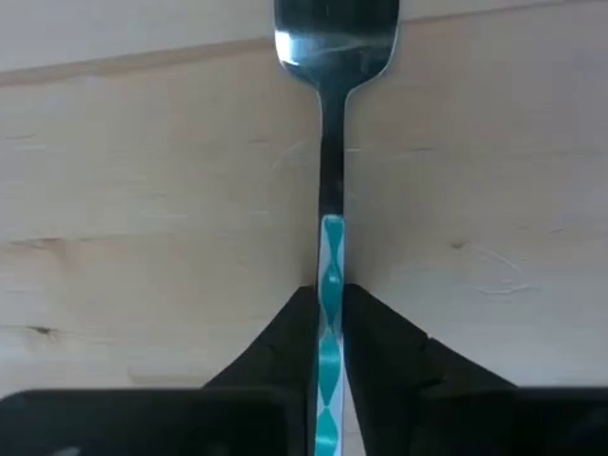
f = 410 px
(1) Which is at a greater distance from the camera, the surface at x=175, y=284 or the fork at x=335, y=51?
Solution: The surface at x=175, y=284.
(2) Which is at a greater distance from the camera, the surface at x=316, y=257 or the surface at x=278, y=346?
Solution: The surface at x=316, y=257.
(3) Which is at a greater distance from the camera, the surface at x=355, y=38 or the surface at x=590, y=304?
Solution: The surface at x=590, y=304.
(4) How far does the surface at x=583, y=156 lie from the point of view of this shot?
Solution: 3.5 inches.
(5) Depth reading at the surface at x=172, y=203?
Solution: 4.0 inches.
